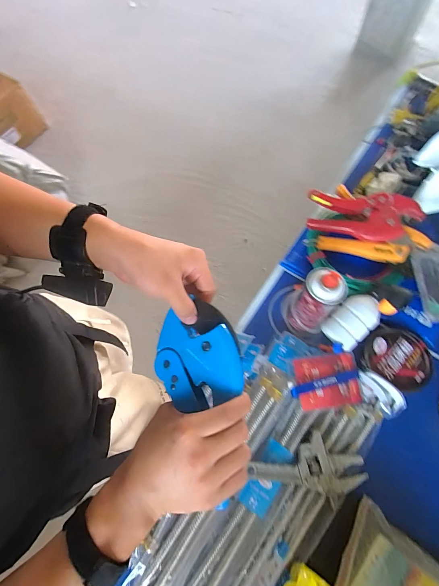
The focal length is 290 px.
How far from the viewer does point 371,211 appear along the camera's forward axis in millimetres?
607

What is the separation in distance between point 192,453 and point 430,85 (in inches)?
42.86

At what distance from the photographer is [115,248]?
297 mm

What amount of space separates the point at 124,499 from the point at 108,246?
24.0cm

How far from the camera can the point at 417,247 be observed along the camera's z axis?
60.9 centimetres

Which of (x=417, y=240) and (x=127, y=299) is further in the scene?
(x=127, y=299)

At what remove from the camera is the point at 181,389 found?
12.67 inches

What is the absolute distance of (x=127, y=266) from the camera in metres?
0.30

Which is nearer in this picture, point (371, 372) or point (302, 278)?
point (371, 372)

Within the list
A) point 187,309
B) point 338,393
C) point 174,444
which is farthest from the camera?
point 338,393

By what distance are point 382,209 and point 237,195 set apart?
1.19 metres

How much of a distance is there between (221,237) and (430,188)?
1047mm

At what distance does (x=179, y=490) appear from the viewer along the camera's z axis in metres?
0.27

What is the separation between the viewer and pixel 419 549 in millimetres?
463

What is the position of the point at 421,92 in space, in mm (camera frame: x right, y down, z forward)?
(575, -570, 839)

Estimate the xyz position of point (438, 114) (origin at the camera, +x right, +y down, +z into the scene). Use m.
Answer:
(0.561, -0.457, 0.755)

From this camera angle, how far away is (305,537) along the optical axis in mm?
469

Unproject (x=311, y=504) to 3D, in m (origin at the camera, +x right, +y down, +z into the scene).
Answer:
(0.153, 0.351, 0.489)

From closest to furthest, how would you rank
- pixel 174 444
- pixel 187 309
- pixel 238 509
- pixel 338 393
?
pixel 174 444, pixel 187 309, pixel 238 509, pixel 338 393

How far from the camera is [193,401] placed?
1.049 feet

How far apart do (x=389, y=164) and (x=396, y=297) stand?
1.357 ft

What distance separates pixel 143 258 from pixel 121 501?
0.23 meters

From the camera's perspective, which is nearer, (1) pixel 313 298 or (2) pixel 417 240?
(1) pixel 313 298
